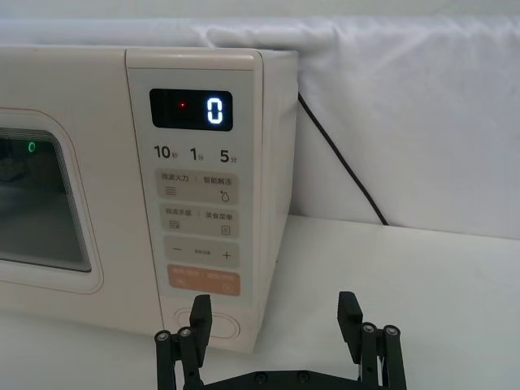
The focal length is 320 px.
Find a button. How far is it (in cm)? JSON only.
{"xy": [190, 278], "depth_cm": 25.2}
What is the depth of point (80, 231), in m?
0.260
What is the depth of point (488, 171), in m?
0.440
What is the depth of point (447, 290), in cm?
37.9
